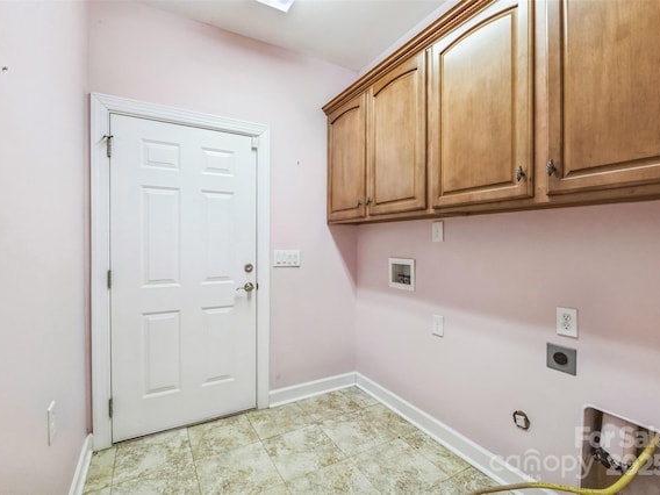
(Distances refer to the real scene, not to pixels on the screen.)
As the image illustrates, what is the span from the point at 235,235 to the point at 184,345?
0.79 meters

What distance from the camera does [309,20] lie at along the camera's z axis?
2015mm

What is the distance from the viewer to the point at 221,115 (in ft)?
6.81

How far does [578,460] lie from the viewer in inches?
51.4

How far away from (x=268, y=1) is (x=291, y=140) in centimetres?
83

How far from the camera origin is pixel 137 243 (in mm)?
1850

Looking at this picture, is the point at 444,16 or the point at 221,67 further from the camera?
the point at 221,67

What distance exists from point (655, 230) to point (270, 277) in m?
1.98

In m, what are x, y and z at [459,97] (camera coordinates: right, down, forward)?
(0.59, -0.69, 1.42)

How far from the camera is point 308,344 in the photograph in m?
2.44

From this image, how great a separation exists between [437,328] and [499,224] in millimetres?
716

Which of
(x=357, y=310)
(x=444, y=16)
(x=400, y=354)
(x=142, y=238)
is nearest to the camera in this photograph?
(x=444, y=16)

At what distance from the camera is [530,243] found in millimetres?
1462

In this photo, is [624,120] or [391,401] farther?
[391,401]

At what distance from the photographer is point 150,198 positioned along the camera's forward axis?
1.88 meters

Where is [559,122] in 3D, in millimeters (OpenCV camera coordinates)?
(783, -427, 1075)

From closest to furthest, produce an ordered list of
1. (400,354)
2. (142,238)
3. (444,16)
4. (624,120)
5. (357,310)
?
(624,120)
(444,16)
(142,238)
(400,354)
(357,310)

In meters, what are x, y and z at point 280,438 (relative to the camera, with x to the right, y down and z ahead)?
(-0.30, 1.16, 1.87)

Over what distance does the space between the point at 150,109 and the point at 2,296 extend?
4.80ft

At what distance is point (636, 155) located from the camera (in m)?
0.91

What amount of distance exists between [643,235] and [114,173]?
2501mm

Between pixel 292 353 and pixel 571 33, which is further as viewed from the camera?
pixel 292 353

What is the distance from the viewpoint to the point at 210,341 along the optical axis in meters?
2.06
